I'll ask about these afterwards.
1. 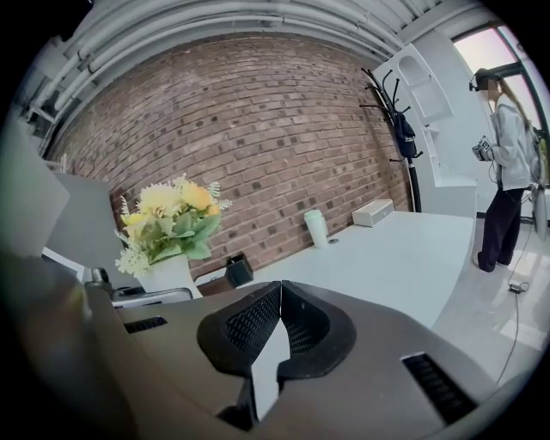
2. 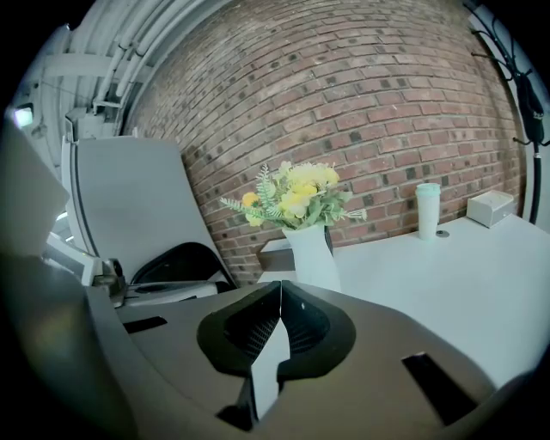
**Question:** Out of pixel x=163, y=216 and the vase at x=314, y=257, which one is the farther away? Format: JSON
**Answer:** {"value": "pixel x=163, y=216"}

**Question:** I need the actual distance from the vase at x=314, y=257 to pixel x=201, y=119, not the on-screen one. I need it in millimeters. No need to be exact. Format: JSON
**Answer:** {"value_mm": 798}

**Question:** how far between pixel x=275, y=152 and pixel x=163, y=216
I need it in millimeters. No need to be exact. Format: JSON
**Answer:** {"value_mm": 533}

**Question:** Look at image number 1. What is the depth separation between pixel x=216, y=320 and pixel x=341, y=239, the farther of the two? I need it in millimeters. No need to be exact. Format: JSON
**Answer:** {"value_mm": 585}

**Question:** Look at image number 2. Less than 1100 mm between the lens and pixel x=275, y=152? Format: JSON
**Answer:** {"value": true}

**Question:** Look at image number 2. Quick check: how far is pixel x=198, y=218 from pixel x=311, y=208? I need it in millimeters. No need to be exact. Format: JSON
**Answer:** {"value_mm": 610}

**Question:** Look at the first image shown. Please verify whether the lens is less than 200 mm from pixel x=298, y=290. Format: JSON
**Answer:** {"value": true}

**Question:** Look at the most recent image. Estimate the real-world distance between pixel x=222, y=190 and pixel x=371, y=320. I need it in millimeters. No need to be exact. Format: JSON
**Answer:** {"value_mm": 681}

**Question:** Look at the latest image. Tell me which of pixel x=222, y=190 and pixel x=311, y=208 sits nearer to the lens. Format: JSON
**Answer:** {"value": "pixel x=311, y=208"}

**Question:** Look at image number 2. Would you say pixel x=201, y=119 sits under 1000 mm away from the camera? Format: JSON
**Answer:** {"value": true}

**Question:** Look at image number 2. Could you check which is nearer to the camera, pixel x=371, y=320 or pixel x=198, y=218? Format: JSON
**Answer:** {"value": "pixel x=371, y=320"}

